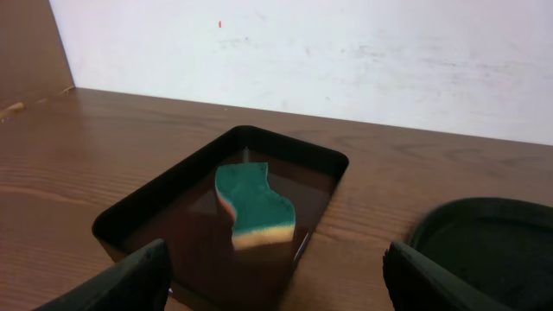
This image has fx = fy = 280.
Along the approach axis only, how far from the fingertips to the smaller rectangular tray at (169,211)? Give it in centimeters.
19.7 cm from the fingertips.

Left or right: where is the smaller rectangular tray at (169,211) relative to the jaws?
Left, judging by the image.

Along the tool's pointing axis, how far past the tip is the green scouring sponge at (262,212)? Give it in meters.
Still 0.173 m.

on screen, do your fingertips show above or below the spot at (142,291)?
The fingertips appear above the spot at (142,291) in the picture.

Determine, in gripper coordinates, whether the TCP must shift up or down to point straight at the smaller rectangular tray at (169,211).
Move down.

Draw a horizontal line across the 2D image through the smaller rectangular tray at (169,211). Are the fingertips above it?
No.

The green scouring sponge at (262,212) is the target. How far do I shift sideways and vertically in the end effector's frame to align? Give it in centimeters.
It's 1.8 cm left and 11.4 cm down.

